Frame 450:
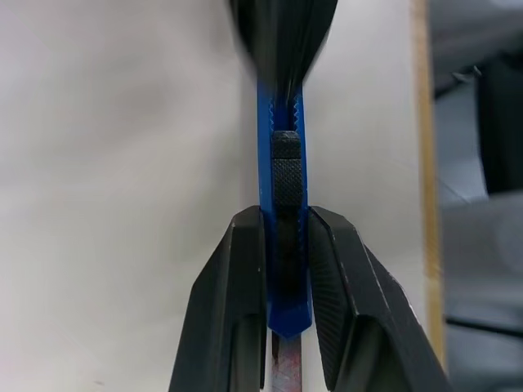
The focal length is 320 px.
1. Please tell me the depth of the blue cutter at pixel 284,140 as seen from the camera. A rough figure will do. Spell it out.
ten centimetres
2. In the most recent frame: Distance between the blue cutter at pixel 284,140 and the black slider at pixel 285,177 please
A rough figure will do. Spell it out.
one centimetre
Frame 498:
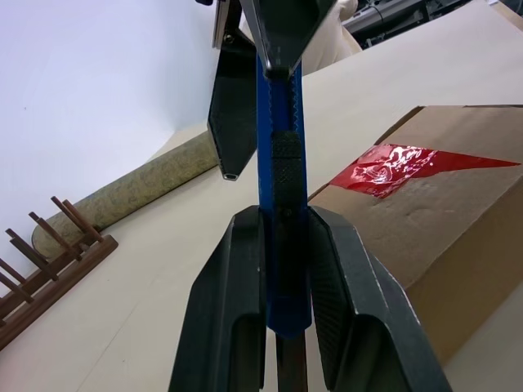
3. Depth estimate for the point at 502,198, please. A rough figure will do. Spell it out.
twelve centimetres
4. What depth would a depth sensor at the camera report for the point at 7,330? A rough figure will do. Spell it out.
thirty-eight centimetres
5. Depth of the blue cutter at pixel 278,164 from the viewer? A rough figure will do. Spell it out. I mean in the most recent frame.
nine centimetres
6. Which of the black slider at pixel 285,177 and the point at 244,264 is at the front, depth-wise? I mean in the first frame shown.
the point at 244,264
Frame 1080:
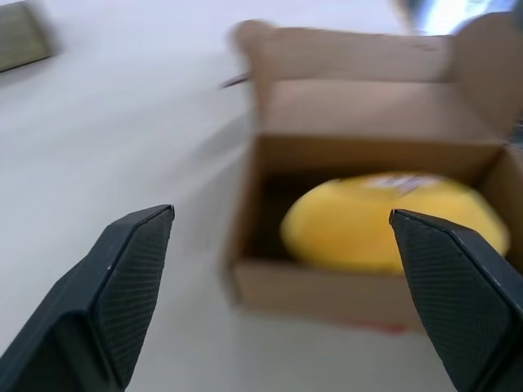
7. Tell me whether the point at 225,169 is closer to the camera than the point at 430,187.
no
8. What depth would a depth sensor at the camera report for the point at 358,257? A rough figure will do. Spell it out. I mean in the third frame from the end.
seven centimetres
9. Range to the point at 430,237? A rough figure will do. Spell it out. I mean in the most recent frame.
eight centimetres
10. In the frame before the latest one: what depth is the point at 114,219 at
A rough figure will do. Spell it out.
fifty-six centimetres
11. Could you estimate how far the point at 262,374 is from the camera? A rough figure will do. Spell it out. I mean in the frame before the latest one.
seven centimetres
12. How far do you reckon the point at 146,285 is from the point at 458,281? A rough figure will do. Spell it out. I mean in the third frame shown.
seven centimetres
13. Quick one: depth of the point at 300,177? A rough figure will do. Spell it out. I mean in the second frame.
nine centimetres
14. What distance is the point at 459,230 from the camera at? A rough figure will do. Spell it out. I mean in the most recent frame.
eight centimetres
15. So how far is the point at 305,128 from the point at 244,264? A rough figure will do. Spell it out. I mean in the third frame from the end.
seven centimetres
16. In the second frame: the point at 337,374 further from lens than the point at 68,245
no
